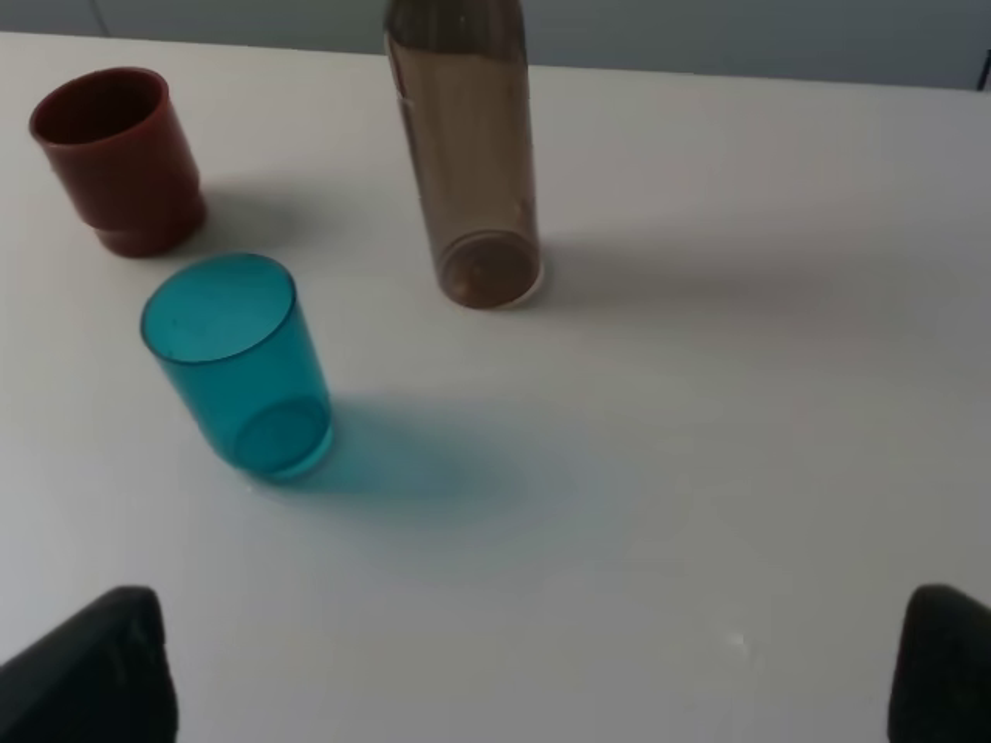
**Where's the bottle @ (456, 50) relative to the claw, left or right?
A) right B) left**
B)

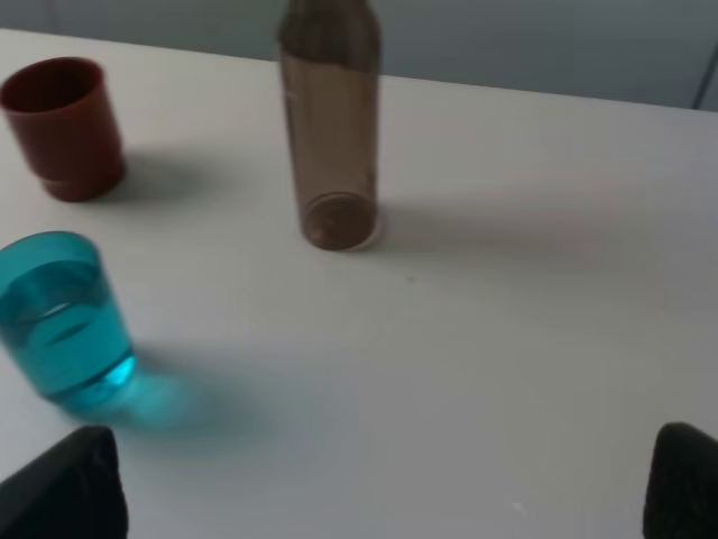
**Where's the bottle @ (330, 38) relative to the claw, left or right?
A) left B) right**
A)

